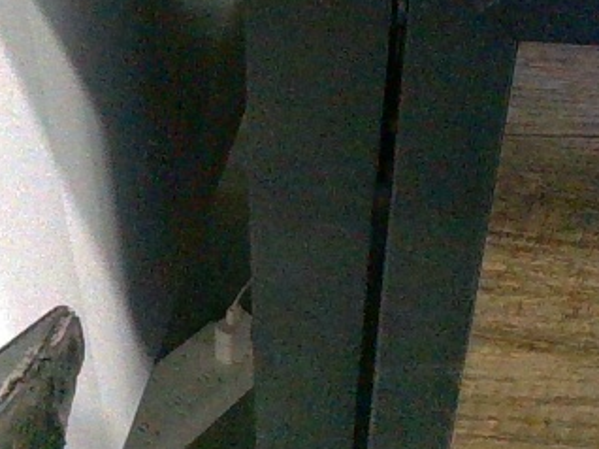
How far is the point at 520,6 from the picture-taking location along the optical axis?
0.155 metres

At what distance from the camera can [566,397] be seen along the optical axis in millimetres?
244

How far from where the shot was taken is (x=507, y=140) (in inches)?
7.42

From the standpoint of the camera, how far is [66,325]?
0.312 ft

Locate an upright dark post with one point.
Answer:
(313, 193)

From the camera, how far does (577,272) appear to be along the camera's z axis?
21.3 cm

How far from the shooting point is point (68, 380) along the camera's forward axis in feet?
0.311

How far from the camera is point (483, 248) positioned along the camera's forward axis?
0.202 meters
